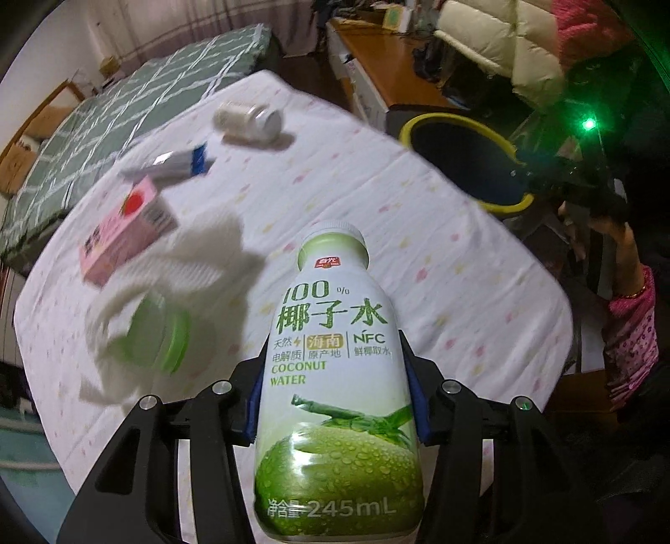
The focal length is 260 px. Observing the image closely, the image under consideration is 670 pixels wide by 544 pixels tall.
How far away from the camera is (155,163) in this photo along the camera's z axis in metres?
0.227

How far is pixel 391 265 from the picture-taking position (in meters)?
0.199

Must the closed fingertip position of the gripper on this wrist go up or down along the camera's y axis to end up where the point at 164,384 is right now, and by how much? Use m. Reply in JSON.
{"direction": "down", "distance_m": 0.055}

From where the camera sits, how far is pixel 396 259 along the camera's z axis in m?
0.201

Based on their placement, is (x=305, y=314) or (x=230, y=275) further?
(x=230, y=275)

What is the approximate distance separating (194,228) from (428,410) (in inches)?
6.66

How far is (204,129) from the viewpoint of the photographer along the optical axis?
0.917ft

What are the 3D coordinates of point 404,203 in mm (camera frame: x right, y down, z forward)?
(66, -66, 223)

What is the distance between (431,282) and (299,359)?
0.476 feet

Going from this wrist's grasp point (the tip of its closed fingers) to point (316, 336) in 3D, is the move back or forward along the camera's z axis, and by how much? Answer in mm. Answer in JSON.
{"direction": "back", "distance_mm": 47}

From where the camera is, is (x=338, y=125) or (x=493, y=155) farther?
(x=493, y=155)

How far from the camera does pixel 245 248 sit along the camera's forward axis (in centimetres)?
21.0

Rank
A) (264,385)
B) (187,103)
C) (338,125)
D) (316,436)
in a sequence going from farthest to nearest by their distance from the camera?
(187,103) > (338,125) > (264,385) > (316,436)

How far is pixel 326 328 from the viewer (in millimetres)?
85

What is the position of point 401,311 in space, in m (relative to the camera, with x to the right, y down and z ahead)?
(0.051, 0.026, 0.185)

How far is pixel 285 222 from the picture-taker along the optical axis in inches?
8.61

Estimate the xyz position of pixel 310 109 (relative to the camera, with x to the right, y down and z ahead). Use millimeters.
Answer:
(-29, -217, 285)

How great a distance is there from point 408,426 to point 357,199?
19.8 cm

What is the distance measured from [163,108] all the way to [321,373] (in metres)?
1.095

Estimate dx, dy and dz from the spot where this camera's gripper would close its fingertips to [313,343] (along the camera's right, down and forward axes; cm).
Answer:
(-0.6, -1.3, -4.9)

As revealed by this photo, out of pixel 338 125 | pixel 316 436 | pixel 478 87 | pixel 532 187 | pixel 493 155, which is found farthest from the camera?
pixel 478 87

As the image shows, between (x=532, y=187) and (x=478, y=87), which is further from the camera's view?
(x=478, y=87)

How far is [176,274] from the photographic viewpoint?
0.453 feet

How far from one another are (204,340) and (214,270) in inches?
2.32

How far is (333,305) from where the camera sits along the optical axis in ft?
0.292

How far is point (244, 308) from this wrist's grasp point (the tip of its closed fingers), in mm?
90

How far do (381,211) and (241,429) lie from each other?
20.0 centimetres
